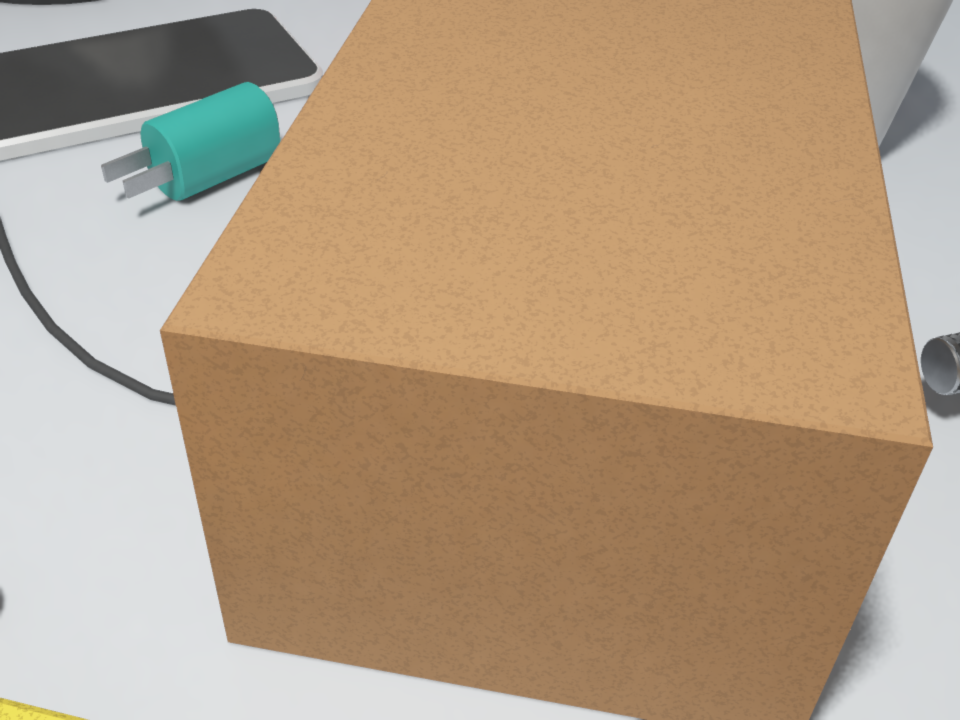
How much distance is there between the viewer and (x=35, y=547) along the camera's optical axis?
0.828 feet

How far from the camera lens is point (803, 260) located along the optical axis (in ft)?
0.635

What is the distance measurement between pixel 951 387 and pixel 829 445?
0.134 m

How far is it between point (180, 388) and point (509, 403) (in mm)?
57

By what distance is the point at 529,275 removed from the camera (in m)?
0.187

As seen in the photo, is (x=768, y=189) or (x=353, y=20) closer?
(x=768, y=189)

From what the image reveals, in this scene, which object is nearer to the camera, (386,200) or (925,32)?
(386,200)

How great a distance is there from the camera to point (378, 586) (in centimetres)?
21.0

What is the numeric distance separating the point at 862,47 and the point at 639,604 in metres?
0.222

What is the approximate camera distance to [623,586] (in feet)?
0.643

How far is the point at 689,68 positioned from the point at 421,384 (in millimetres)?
121

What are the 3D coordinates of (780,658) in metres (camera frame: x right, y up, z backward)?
(0.057, -0.056, -0.201)

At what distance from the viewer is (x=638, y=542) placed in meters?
0.187

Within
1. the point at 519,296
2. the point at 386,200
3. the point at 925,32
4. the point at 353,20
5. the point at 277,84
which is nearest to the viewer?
the point at 519,296

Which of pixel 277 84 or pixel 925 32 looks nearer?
pixel 925 32

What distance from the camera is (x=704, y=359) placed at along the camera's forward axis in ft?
0.565

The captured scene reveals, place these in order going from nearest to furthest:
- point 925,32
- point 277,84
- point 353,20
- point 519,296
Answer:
point 519,296, point 925,32, point 277,84, point 353,20

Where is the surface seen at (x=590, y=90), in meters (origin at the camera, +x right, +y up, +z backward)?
(0.025, 0.060, -0.239)

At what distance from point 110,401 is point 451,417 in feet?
0.489

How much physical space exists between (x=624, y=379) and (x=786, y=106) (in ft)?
0.332

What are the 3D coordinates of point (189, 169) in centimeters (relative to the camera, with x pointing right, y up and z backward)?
(-9.5, 6.2, -35.0)

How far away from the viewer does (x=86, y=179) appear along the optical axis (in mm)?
371

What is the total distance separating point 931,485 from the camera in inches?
10.90
